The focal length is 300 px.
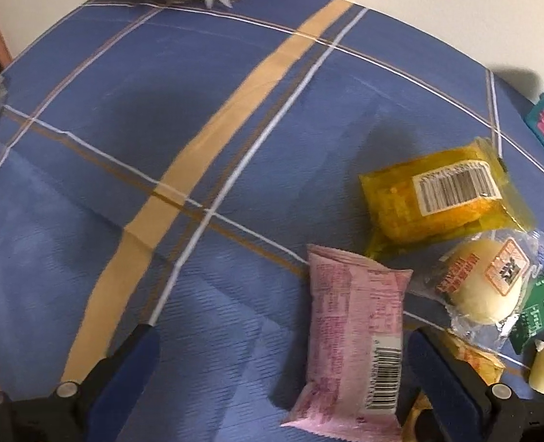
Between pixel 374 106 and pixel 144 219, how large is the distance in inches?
8.08

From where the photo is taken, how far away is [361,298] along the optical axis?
0.455ft

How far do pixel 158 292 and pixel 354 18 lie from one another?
1.231 ft

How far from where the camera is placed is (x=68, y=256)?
168mm

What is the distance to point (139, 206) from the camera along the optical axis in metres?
0.186

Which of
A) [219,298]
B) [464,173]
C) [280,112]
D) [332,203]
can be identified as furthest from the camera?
[280,112]

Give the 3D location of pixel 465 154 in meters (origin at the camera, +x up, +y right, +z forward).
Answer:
(0.039, 0.108, 0.139)

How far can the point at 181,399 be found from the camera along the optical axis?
0.460 ft

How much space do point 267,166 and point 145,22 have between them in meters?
0.274

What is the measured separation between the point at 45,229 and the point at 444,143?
0.333 metres

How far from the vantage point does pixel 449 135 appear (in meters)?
0.230

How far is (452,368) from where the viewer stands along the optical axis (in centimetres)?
7.0

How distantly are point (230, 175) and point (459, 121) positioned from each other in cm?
22.6

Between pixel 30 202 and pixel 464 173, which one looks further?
pixel 30 202

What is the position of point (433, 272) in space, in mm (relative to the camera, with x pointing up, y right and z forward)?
(-30, 99, 161)

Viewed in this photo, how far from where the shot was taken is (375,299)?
138mm

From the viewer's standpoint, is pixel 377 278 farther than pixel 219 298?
No

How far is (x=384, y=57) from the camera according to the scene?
27.1cm

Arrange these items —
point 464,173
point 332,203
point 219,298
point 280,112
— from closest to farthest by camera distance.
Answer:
point 464,173
point 219,298
point 332,203
point 280,112

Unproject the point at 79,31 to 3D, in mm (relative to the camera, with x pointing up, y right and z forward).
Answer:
(269, -268, 286)

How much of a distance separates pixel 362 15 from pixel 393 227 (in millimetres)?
320

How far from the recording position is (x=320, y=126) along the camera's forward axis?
8.71 inches

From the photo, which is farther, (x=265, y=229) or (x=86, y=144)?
(x=86, y=144)
